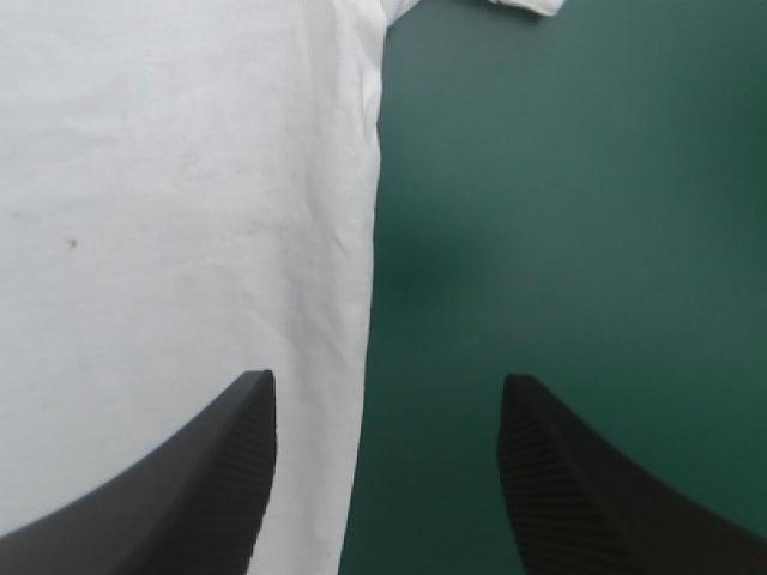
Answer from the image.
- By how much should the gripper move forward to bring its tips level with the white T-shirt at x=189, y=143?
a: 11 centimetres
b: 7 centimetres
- b
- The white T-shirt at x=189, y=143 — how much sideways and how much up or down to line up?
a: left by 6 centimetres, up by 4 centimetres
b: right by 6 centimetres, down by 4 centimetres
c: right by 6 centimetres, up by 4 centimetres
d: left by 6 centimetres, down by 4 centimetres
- a
